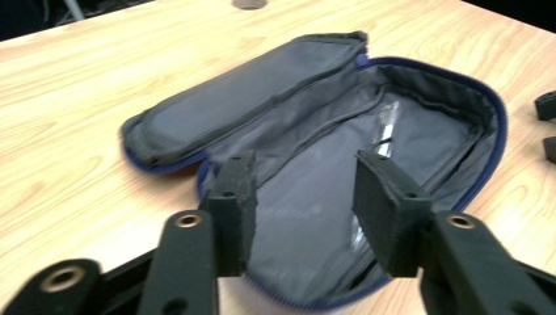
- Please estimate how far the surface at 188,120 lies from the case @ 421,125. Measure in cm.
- 18.5 centimeters
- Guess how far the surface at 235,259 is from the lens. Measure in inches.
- 3.1 inches
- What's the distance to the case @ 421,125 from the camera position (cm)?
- 23.1 centimeters
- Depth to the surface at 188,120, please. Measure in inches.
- 8.4 inches
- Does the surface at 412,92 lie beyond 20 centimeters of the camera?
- yep
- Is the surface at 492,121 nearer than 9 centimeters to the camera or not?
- nope
